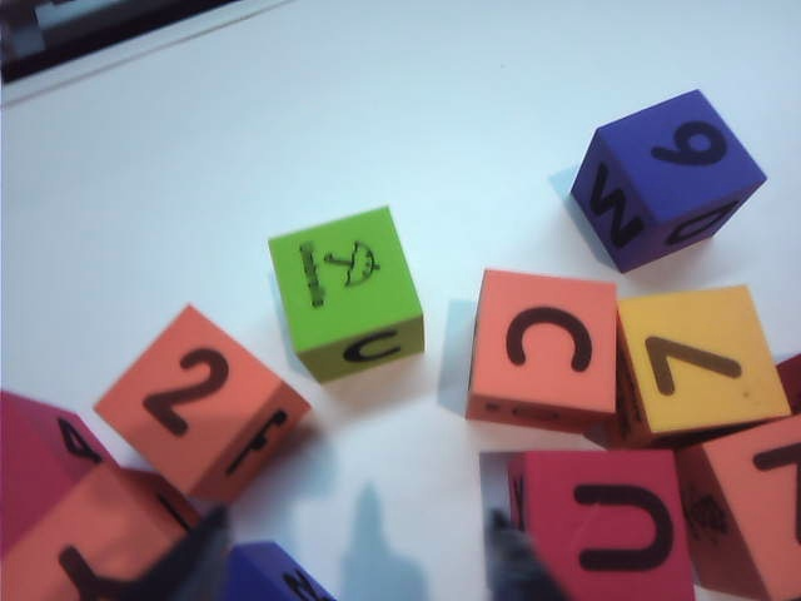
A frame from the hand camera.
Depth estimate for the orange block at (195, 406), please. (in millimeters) 206 millimeters
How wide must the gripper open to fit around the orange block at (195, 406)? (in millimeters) 67 millimeters
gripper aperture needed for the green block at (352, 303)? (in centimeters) 5.0 centimeters
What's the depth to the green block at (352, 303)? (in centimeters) 21.9 centimeters
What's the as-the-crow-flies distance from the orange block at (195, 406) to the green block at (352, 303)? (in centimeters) 6.8 centimeters
